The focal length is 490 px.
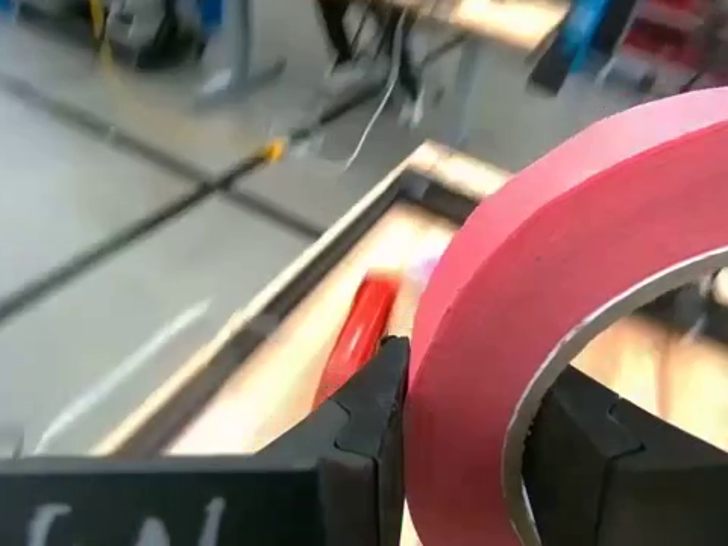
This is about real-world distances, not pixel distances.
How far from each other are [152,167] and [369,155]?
100.9 cm

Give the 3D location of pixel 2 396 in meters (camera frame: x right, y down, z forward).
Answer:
(-0.901, 0.311, 1.322)

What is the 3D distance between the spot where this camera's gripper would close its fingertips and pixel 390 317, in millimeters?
427

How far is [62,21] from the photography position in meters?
2.812

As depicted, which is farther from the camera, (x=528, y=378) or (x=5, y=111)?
(x=5, y=111)

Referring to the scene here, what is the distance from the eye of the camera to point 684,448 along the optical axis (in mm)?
56

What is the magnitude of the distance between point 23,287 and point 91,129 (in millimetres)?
1003

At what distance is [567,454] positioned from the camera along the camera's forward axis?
0.070 meters

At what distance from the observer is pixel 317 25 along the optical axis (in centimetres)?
378.9

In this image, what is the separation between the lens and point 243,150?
2415 millimetres

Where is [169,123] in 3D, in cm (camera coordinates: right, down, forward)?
(-93.4, -72.3, 248.8)

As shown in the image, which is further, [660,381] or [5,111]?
[5,111]

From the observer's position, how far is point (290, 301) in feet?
1.701

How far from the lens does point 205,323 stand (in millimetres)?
1596

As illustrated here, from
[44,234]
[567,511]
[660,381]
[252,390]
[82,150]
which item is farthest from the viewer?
[82,150]

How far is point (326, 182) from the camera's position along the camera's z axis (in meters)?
2.317

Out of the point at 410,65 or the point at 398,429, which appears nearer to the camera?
the point at 398,429

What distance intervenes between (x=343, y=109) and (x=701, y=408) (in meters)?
2.670

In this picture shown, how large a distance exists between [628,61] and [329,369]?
3.818 m

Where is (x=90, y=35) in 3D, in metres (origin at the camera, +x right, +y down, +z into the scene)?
(-1.460, -1.276, 2.800)

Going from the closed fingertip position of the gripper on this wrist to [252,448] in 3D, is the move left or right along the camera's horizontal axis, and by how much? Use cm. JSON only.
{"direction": "left", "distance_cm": 11.1}

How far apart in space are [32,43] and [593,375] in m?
3.360

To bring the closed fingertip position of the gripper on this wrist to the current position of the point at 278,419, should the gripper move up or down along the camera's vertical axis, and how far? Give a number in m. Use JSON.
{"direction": "down", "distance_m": 0.106}

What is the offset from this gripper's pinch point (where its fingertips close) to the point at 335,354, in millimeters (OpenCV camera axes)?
(-44, 48, 311)

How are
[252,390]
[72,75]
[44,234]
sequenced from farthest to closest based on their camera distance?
[72,75] → [44,234] → [252,390]

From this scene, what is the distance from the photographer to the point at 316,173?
236.8cm

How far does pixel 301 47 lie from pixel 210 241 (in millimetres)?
2112
